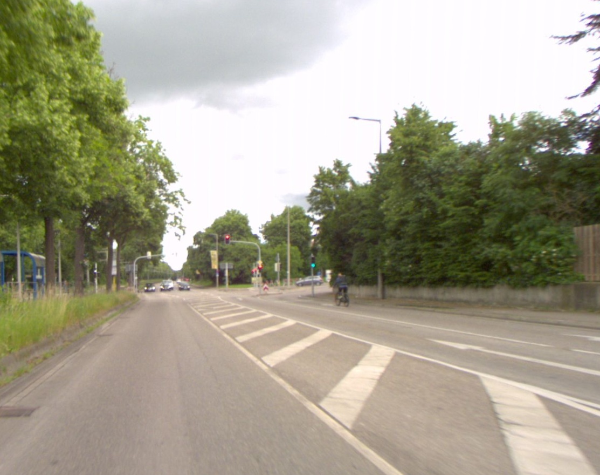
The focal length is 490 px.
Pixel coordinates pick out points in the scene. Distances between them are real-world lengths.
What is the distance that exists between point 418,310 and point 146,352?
14.3m

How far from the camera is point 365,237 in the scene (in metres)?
31.4

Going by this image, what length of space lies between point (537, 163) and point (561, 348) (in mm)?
9737

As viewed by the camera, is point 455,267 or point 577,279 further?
point 455,267

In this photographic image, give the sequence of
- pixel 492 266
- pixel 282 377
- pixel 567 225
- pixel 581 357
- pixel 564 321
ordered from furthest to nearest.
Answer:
1. pixel 492 266
2. pixel 567 225
3. pixel 564 321
4. pixel 581 357
5. pixel 282 377

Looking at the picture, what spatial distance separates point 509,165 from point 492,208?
2669 mm

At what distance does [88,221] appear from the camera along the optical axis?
1092 inches

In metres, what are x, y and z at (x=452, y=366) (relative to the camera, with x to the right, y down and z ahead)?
(2.61, 2.41, 9.90)

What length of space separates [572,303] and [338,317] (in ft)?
25.3

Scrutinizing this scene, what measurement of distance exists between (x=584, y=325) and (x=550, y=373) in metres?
7.26

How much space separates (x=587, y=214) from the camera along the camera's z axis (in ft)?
67.2

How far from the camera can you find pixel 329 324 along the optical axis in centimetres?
1827

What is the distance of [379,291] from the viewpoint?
109 ft

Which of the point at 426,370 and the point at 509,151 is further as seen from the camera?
the point at 509,151

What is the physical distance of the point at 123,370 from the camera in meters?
9.04

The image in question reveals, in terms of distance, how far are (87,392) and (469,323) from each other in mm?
14293

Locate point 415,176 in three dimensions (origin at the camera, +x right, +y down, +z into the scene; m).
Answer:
(5.05, -2.80, 26.58)

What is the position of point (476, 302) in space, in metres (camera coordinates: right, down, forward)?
(7.18, 2.96, 24.15)

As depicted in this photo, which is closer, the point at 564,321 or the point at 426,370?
the point at 426,370

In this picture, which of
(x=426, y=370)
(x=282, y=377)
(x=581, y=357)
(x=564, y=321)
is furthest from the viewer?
(x=564, y=321)

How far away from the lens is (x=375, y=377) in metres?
8.75

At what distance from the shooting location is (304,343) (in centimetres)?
1321

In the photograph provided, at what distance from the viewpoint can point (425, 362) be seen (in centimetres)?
1019
